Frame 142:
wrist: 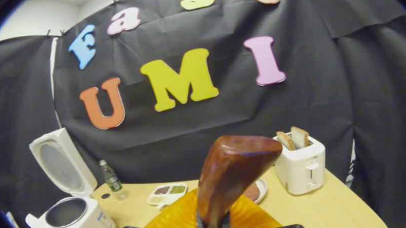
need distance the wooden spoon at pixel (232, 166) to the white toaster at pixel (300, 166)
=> About 41.5 centimeters apart.
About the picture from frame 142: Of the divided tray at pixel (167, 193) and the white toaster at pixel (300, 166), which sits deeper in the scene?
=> My answer is the divided tray.
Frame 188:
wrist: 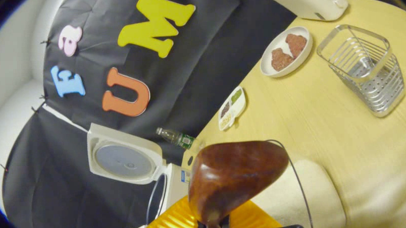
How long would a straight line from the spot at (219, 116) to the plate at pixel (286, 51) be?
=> That's roughly 39.0 centimeters.
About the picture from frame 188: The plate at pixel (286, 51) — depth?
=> 40.7 centimeters, roughly.
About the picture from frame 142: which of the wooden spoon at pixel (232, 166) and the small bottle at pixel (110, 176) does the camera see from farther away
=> The small bottle is more distant.
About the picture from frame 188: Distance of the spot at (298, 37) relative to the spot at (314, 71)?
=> About 17.5 centimeters, straight-line.
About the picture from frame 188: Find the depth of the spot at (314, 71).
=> The spot at (314, 71) sits about 28.6 centimeters away.
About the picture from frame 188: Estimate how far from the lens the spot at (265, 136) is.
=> Roughly 36.0 centimeters from the viewpoint.
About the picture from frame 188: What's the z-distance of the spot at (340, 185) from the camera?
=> Its depth is about 13.8 centimeters.
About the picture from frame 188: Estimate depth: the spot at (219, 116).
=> That's 66.9 centimeters.
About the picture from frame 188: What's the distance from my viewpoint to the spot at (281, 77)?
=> About 40.0 centimeters.
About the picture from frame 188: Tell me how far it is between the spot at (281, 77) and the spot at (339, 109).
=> ~22.8 centimeters
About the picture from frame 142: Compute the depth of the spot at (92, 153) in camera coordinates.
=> I'd say 79.5 centimeters.
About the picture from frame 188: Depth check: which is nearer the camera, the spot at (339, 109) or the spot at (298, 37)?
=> The spot at (339, 109) is closest.
